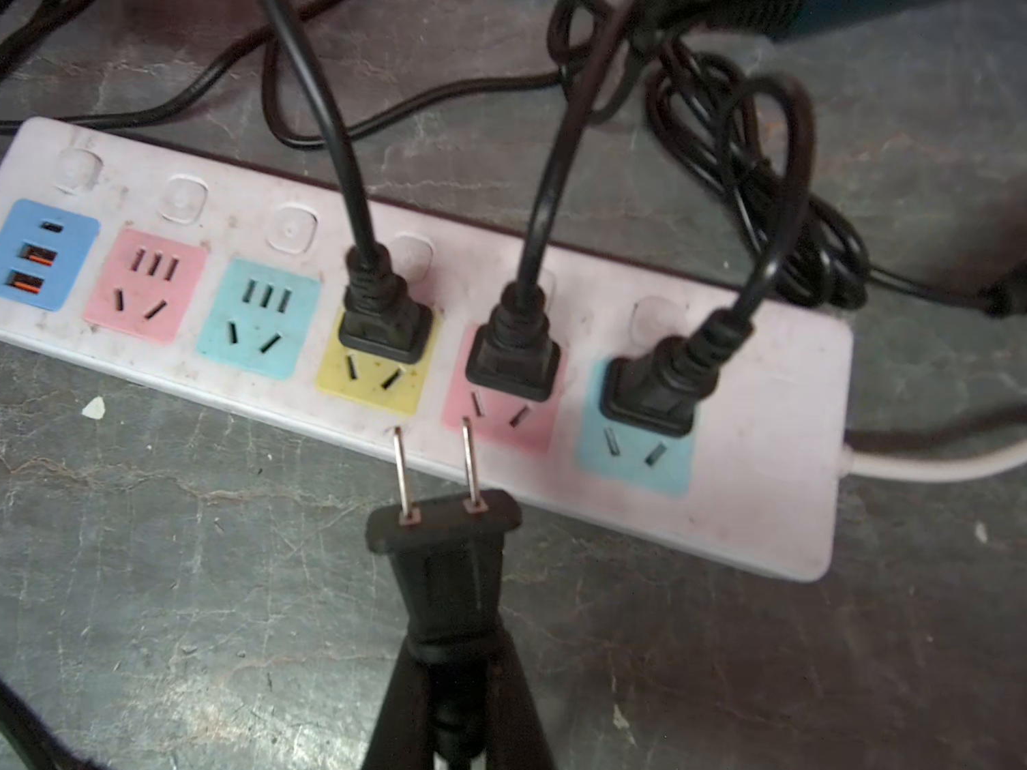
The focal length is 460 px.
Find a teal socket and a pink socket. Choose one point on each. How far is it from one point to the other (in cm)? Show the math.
Teal socket: at (258, 316), depth ≈ 15.2 cm
Pink socket: at (145, 284), depth ≈ 15.5 cm
Difference across the image ≈ 4.1 cm
Depth difference = 15.5 - 15.2 = 0.3 cm
Total distance = √(difference across the image² + depth difference²) = √(4.1² + 0.3²) = 4.1 cm
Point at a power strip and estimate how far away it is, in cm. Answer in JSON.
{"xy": [757, 454], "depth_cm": 13.9}
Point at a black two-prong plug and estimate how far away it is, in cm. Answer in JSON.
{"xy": [444, 539], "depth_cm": 8.0}
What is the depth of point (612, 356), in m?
0.147
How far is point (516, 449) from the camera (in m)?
0.141
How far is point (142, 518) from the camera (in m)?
0.169
